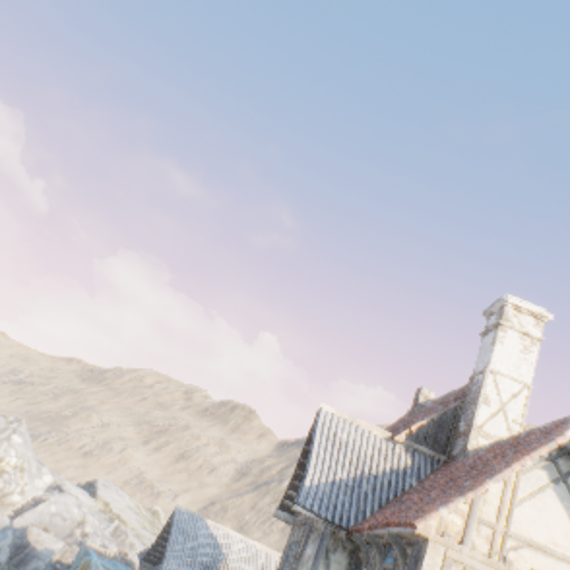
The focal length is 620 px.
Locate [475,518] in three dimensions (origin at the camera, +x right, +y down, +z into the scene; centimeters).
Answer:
(328, 399, 1112)

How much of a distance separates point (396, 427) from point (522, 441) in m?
8.80

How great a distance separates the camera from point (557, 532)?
36.9 feet

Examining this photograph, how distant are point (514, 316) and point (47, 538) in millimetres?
32786

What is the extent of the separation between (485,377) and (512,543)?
22.4 feet

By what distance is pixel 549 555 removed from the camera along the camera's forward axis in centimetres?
1109

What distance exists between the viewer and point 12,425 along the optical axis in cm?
4301

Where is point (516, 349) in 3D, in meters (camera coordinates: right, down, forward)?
(6.53, 1.78, 17.90)

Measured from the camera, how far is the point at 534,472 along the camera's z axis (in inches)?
456

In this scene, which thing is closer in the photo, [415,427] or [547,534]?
[547,534]

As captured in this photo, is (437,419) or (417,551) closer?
(417,551)

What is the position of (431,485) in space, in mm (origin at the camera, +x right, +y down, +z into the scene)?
(3264, 4451, 14358)

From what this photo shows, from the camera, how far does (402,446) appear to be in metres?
17.9

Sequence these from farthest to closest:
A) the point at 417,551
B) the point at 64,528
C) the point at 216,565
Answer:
the point at 64,528, the point at 216,565, the point at 417,551

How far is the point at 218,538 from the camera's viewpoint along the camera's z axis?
30.4m

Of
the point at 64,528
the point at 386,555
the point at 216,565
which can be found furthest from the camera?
the point at 64,528

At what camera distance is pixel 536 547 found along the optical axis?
36.3ft

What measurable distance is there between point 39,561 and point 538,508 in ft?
113

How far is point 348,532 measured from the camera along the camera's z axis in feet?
47.9

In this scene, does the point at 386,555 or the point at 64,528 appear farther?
the point at 64,528

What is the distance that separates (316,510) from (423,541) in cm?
413

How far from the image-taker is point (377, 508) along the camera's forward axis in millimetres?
15554

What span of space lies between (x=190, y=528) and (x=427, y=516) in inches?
877
